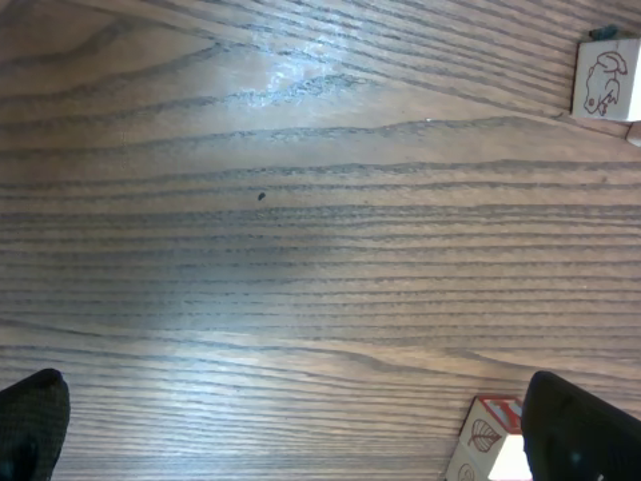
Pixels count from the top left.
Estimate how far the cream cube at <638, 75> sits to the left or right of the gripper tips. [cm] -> right 13.2
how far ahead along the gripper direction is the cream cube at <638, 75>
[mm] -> 101
